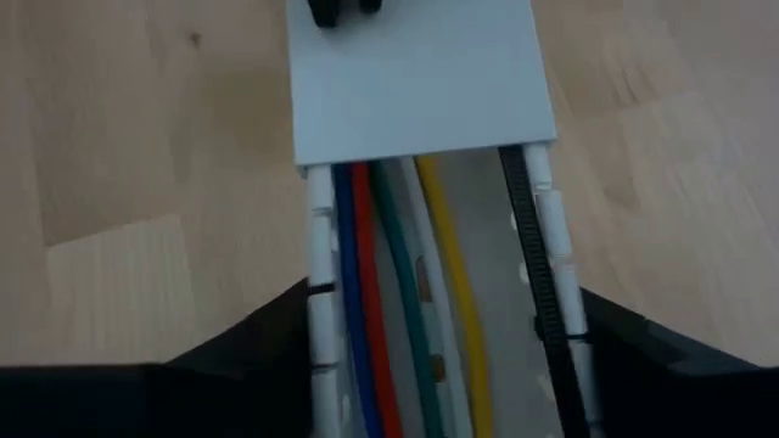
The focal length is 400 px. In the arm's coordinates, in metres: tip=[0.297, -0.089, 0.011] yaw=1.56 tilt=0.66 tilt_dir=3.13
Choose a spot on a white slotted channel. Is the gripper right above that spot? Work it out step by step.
White slotted channel: at (319, 245)
Going straight down, the gripper lands at: (432, 288)
Error right in the image ≈ -0.025 m
Error up in the image ≈ 0.004 m
Image right, in the arm's axes = (cos(yaw), sin(yaw)) = (cos(1.56), sin(1.56)) = (0.011, 1.000)
Image up, in the arm's axes = (-sin(yaw), cos(yaw)) = (-1.000, 0.011)
Move = error right × image right + error up × image up = -0.025 × (0.011, 1.000) + 0.004 × (-1.000, 0.011) = (-0.004, -0.025) m
Goal = tip + move = (0.297, -0.089) + (-0.004, -0.025) = (0.293, -0.114) m
Length of the move = √((-0.004)² + (-0.025)²) = 0.025 m
Lined up (within 0.02 m)? 0.025 ≥ 0.02, so no
